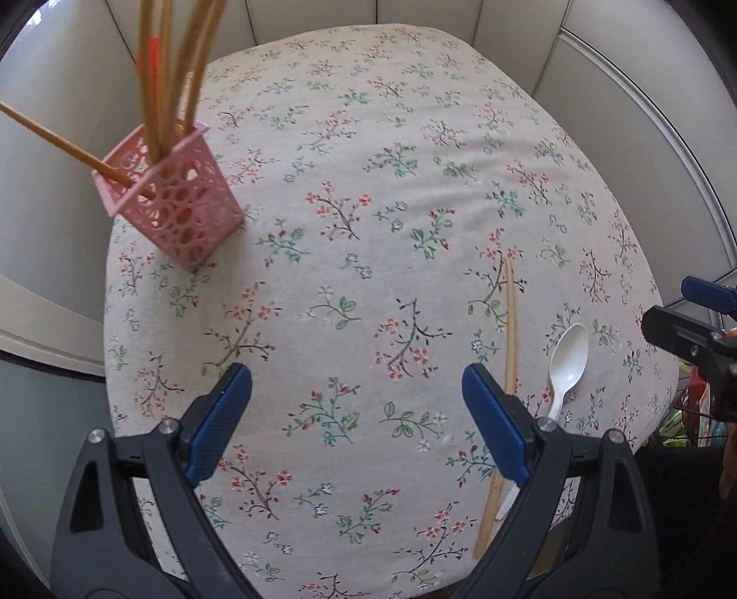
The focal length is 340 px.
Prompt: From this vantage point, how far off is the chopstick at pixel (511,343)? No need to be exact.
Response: Approx. 0.19 m.

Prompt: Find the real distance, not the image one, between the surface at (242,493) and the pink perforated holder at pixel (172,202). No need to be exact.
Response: Approx. 0.20 m.

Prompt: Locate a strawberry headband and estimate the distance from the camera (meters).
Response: The camera can't see the strawberry headband from here.

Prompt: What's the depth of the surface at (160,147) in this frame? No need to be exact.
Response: Approx. 0.11 m.

